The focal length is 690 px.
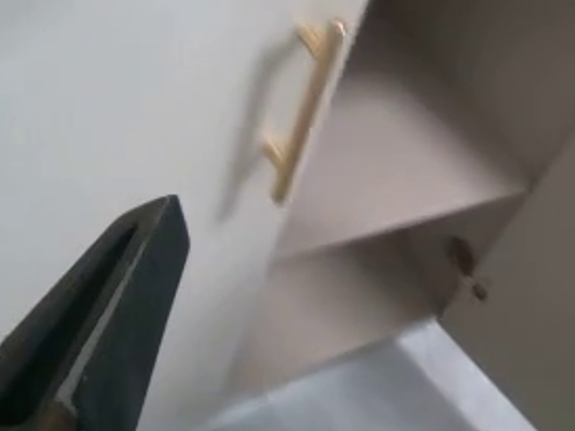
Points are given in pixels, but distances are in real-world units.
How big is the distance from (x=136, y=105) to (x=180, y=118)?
0.024 meters

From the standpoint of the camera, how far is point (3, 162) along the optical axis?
11.91 inches

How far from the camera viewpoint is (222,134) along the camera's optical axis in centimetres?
35.3

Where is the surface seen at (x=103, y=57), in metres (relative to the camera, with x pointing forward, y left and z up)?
(0.285, 0.071, 0.062)

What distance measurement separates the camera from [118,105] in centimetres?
30.8

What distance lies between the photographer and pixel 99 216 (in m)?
0.358

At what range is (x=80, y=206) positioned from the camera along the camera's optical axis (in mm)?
346

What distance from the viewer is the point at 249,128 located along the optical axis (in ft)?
1.184

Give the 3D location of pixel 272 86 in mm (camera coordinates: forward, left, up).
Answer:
(343, 6, 62)

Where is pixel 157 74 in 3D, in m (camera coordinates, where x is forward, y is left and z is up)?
(0.304, 0.053, 0.059)

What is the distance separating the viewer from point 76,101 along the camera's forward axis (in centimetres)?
29.6

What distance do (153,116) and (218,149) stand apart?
1.87 inches

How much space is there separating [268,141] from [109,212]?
8.9 cm

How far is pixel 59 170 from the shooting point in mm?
322

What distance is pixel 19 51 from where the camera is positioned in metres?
0.266
